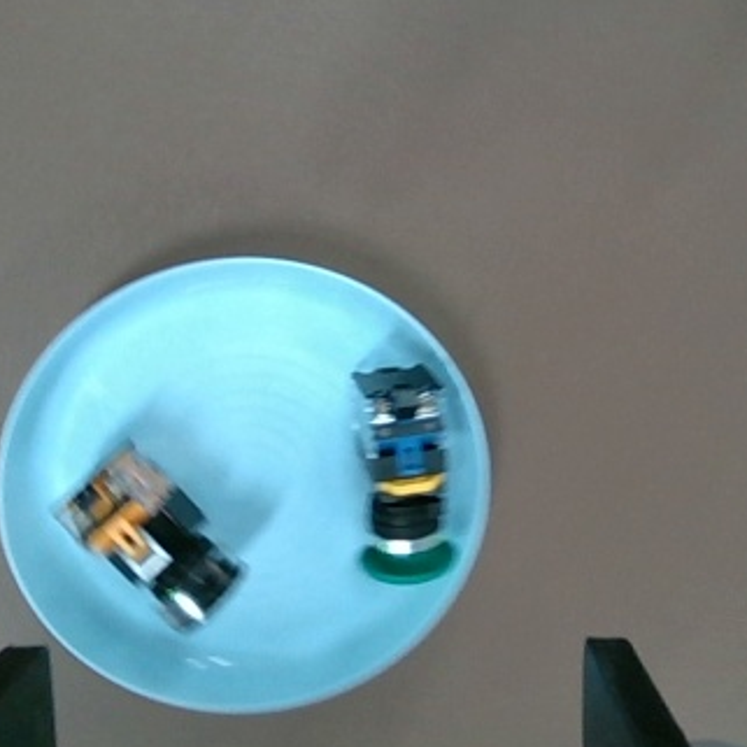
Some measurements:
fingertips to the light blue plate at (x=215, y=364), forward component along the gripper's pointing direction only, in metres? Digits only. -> 0.186
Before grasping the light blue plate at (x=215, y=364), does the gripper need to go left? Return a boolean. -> True
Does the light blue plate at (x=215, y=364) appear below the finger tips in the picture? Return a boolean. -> False
